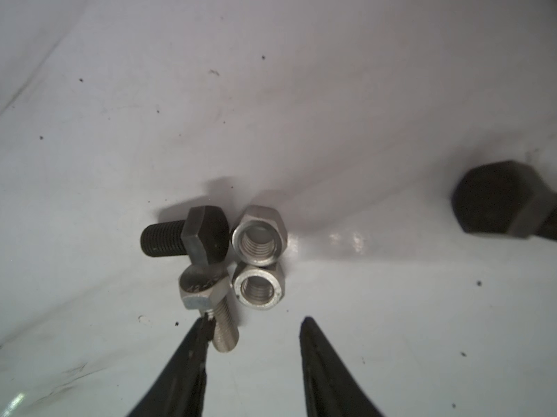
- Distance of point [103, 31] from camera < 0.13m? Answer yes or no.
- Yes.
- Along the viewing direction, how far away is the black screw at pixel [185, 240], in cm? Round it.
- I'd estimate 9cm.
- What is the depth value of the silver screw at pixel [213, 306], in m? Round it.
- Roughly 0.11m from the viewpoint.
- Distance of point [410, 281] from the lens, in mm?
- Depth: 122mm.
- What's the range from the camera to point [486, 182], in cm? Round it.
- Its depth is about 9cm.
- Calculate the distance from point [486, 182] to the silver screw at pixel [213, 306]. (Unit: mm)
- Best guess: 117mm.
